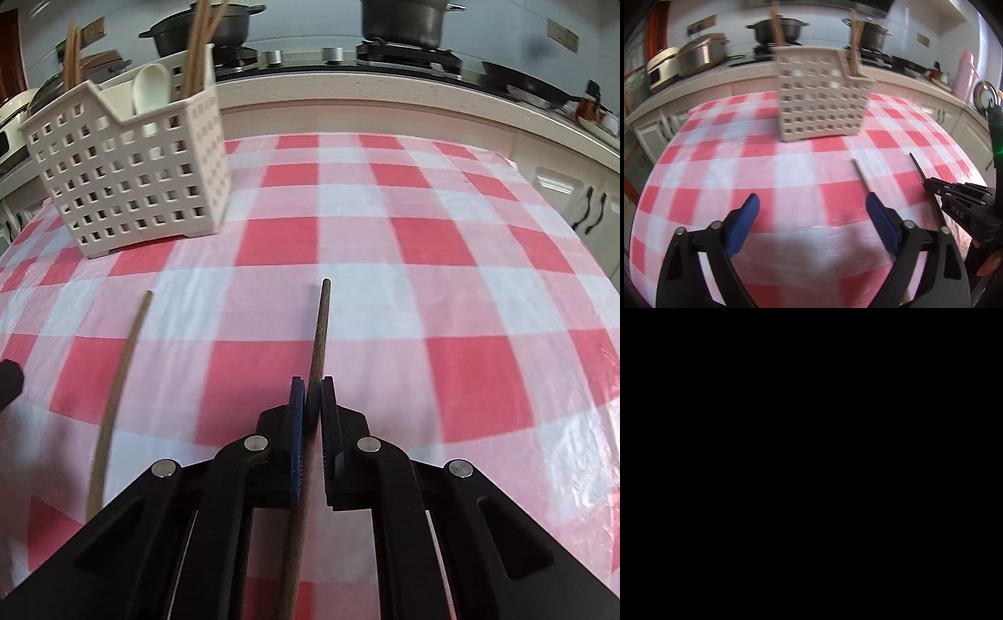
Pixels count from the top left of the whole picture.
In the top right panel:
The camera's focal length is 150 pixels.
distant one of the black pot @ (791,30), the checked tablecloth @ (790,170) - the black pot
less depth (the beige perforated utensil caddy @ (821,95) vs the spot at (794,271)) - the spot at (794,271)
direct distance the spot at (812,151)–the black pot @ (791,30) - 58.8 cm
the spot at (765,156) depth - 21.4 cm
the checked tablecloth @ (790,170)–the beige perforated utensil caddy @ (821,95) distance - 11.4 cm
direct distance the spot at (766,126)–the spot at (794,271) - 24.8 cm
